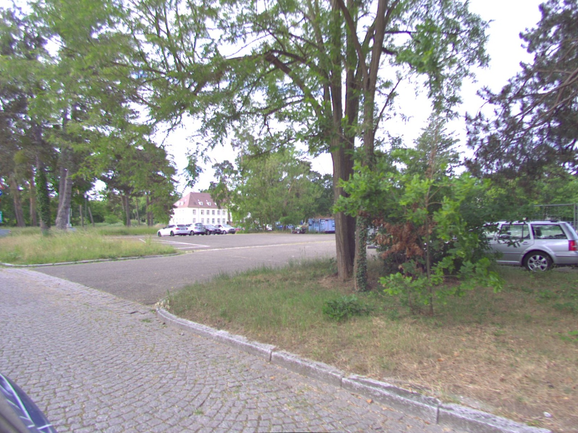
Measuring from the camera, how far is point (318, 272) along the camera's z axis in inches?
354

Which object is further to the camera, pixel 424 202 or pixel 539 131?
pixel 539 131

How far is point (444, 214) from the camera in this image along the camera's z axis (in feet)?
13.5

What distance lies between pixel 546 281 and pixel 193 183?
7701mm

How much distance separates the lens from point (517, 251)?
968 centimetres

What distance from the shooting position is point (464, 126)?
6824 millimetres

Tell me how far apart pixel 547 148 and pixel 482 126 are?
138 cm

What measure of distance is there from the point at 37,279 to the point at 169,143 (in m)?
6.93

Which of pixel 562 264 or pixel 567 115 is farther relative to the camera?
pixel 562 264

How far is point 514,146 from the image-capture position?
7454mm

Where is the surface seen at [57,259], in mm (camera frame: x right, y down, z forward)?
(-9207, 1695, 14742)

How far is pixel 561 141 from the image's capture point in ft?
23.4

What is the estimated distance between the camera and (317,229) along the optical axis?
139 ft

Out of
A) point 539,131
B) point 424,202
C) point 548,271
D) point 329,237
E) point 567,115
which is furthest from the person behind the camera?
point 329,237

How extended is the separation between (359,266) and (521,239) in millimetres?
3357

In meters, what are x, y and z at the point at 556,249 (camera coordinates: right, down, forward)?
(6.96, 0.82, 9.13)

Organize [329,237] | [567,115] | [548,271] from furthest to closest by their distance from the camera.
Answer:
[329,237], [548,271], [567,115]

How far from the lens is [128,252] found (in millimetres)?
16958

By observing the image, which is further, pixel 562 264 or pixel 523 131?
pixel 562 264

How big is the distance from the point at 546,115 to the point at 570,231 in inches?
156

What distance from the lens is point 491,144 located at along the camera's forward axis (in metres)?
6.98

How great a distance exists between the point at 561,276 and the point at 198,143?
871 centimetres

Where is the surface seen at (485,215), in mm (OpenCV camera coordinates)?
(3720, -10, 6695)
